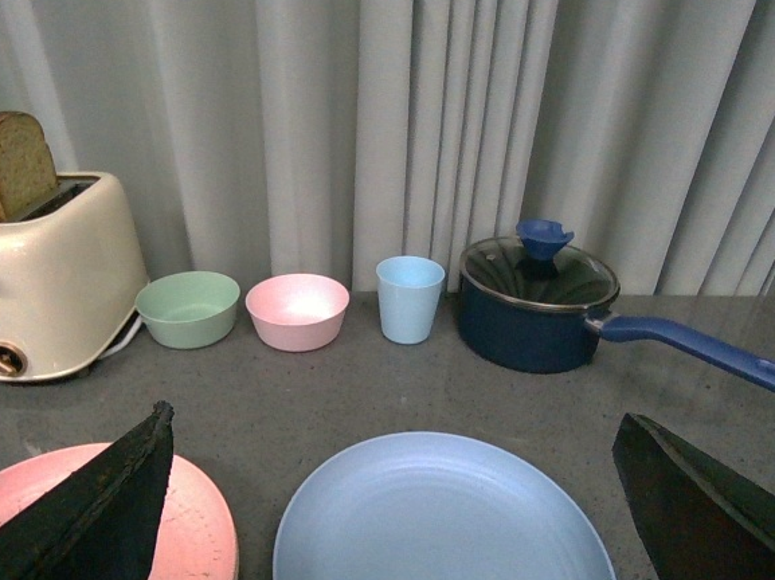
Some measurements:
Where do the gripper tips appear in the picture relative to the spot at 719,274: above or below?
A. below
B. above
A. below
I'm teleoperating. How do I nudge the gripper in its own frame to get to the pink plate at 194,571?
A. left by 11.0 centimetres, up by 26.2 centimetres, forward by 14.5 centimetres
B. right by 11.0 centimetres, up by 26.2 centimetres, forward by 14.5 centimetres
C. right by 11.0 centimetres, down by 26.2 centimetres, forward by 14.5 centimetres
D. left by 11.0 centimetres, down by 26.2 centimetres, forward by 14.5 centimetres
D. left by 11.0 centimetres, down by 26.2 centimetres, forward by 14.5 centimetres
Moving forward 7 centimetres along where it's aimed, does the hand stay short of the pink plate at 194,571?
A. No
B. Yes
B. Yes
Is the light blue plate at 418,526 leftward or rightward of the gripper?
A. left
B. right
B. right
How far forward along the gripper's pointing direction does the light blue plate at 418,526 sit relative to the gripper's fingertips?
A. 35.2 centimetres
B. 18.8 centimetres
B. 18.8 centimetres
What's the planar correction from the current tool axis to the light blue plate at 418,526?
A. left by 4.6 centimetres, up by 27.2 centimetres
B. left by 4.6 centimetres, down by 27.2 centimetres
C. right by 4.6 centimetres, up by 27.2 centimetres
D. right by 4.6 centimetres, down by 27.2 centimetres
D. right by 4.6 centimetres, down by 27.2 centimetres
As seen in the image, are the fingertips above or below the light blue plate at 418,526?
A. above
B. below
A. above
